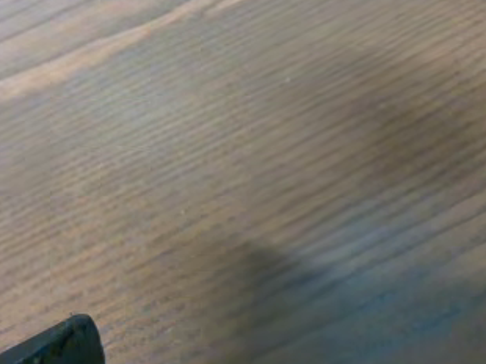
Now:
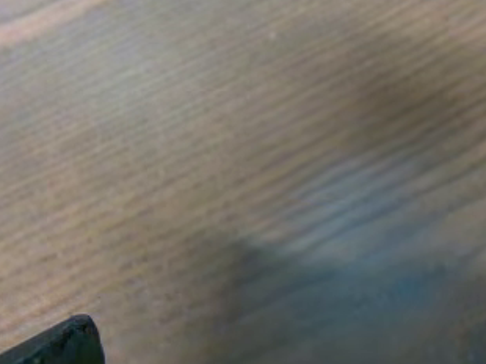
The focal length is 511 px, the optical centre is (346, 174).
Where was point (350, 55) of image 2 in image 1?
[363, 99]
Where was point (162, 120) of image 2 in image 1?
[183, 161]
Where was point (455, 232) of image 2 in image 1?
[467, 273]
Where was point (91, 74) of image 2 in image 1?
[116, 117]
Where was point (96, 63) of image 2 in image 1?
[120, 106]
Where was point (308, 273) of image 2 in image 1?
[325, 313]
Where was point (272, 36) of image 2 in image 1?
[288, 81]
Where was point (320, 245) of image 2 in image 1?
[337, 285]
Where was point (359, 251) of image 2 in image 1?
[375, 292]
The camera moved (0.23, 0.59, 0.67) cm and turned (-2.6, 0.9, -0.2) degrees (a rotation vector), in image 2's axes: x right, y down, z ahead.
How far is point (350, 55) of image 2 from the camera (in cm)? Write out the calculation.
Same point in image 1: (363, 99)
Lens distortion: small
With the camera's turn undone = (363, 99) rotated by (2.6, -0.9, 0.2) degrees = (355, 75)
Shift in y = 75 - 55 = 20 px
Pixels from centre = 75 - 174 = -99 px
Depth = (focal length * move down - pixels from centre * move ahead) / shift = (511 * 0.59 - (-99) * 0.67) / 20 = (301.49 - (-66.33)) / 20 = 367.82 / 20 = 18.4 cm
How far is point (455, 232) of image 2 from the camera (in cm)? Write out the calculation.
Same point in image 1: (467, 273)
Lens distortion: small
With the camera's turn undone = (467, 273) rotated by (2.6, -0.9, 0.2) degrees = (457, 249)
Shift in y = 249 - 232 = 17 px
Pixels from centre = 249 - 174 = 75 px
Depth = (focal length * move down - pixels from centre * move ahead) / shift = (511 * 0.59 - 75 * 0.67) / 17 = (301.49 - 50.25) / 17 = 251.24 / 17 = 14.8 cm
